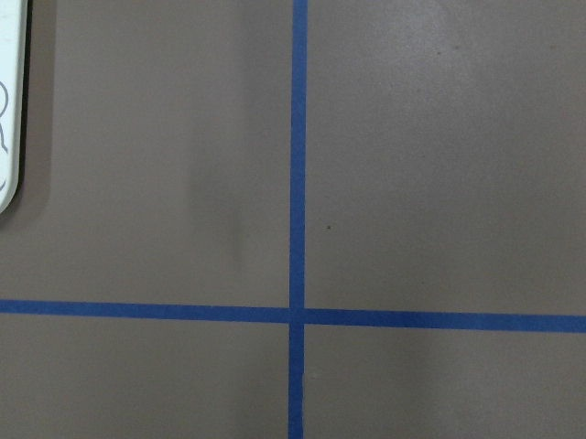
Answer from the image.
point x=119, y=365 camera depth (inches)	11.6
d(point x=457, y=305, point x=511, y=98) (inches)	5.2
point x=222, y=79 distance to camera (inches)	11.6
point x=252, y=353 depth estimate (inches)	11.0
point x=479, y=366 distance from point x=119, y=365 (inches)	9.3
